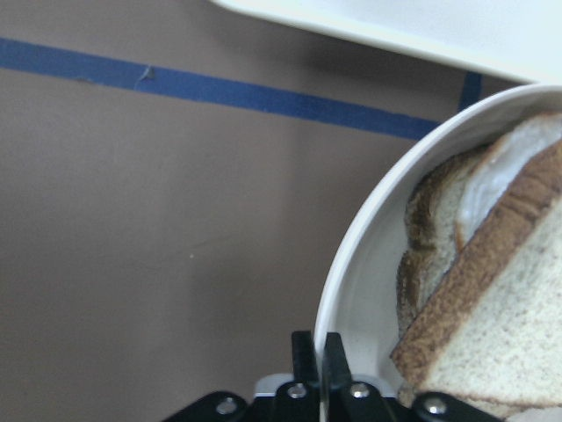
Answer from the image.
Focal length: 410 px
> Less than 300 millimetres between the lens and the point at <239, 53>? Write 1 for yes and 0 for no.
1
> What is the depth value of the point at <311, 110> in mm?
174 millimetres
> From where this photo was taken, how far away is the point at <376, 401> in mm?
109 millimetres
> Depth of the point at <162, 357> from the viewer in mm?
181 millimetres
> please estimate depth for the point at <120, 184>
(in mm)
161 millimetres
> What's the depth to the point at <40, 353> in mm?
167 millimetres
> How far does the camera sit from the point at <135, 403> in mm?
182 millimetres
